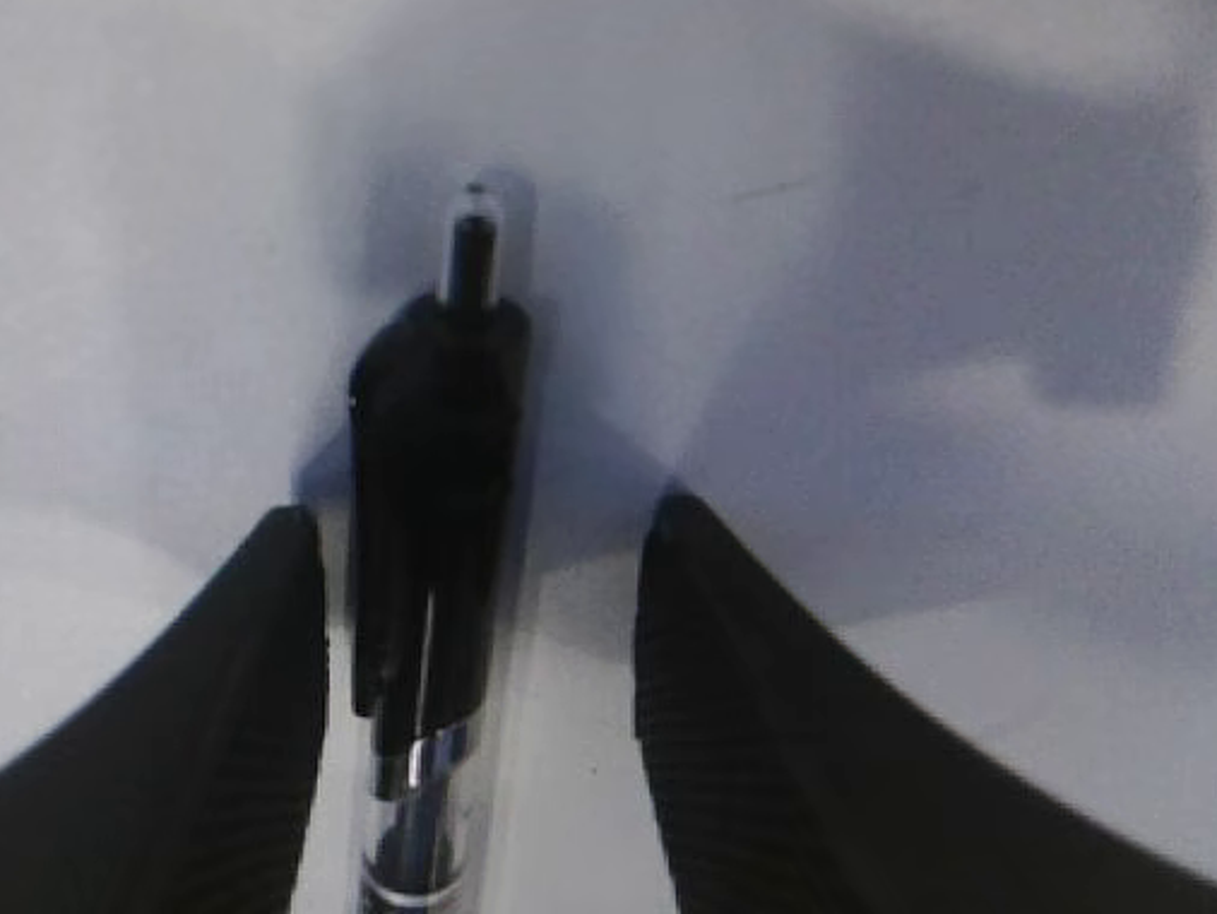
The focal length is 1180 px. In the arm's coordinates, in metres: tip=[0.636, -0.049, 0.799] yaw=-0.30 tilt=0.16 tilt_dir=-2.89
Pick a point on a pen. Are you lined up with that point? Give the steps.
Pen: at (436, 390)
Where the gripper would land: (474, 539)
Offset right in the picture: about -0.002 m
Offset up in the picture: about 0.024 m
Picture right, in the arm's axes = (cos(yaw), sin(yaw)) = (cos(-0.30), sin(-0.30)) = (0.955, -0.296)
Picture up, in the arm's axes = (-sin(yaw), cos(yaw)) = (0.296, 0.955)
Move = offset right * picture right + offset up * picture up = -0.002 * (0.955, -0.296) + 0.024 * (0.296, 0.955) = (0.005, 0.024) m
Goal = tip + move = (0.636, -0.049) + (0.005, 0.024) = (0.641, -0.025) m
Length of the move = sqrt(0.005^2 + 0.024^2) = 0.025 m
Lined up (within 0.02 m)? 0.025 >= 0.02, so no
